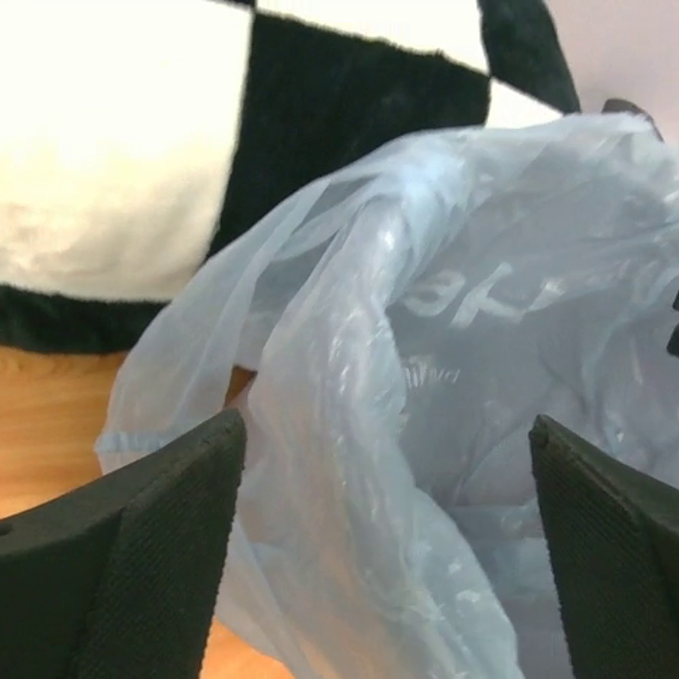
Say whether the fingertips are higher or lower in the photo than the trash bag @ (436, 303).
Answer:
lower
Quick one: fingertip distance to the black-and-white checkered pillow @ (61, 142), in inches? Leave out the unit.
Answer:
7.4
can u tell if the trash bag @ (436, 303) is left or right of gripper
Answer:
right
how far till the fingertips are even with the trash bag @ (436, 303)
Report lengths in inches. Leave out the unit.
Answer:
6.1
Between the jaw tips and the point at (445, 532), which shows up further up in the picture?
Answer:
the jaw tips
